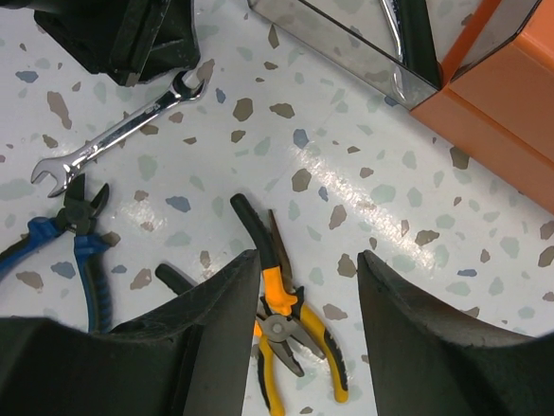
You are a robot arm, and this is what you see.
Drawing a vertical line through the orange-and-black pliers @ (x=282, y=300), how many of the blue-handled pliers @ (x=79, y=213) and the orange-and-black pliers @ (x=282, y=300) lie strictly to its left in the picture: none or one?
one
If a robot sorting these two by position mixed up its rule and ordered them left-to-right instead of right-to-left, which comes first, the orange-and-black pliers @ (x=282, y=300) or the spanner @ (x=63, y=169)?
the spanner
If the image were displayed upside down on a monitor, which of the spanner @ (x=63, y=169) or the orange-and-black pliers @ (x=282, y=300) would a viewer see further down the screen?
the spanner
